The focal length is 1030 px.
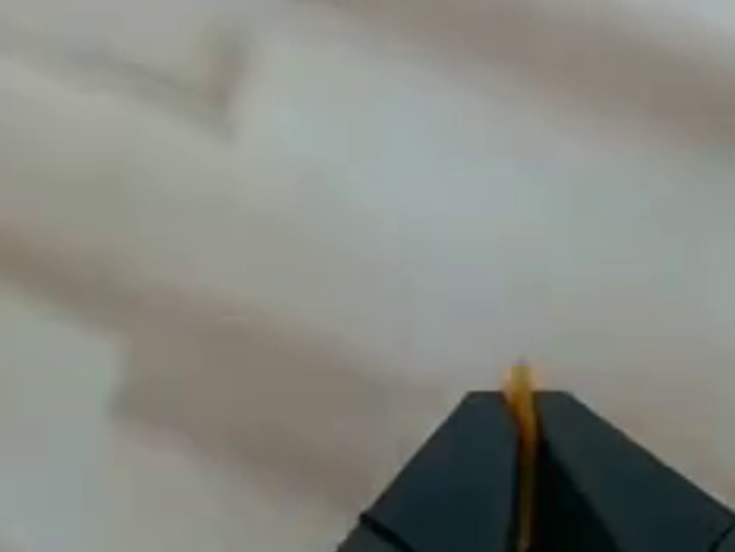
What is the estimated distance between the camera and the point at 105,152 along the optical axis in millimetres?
202

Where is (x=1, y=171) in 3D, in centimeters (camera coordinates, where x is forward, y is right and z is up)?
(20.6, -7.1, 2.1)

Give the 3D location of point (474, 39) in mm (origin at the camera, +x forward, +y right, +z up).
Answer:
(188, 20, 44)

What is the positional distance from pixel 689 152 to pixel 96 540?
12.7 cm

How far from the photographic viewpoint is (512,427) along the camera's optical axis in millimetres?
95

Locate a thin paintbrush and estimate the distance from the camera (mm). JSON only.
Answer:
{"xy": [528, 452], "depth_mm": 91}

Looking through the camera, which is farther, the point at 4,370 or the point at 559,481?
the point at 4,370

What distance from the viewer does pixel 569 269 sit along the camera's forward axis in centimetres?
17.7

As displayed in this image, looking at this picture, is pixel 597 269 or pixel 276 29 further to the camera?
pixel 276 29

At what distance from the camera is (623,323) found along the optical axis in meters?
0.174

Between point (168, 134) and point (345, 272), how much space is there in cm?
4.5

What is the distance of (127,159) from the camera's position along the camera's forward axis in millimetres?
200

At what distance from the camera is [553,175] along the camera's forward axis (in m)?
0.180

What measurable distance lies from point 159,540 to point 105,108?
0.083m

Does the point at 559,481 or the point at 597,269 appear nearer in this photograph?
the point at 559,481

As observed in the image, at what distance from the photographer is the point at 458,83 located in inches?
7.37

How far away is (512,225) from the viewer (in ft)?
0.593

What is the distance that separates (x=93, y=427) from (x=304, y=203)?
5.7 centimetres
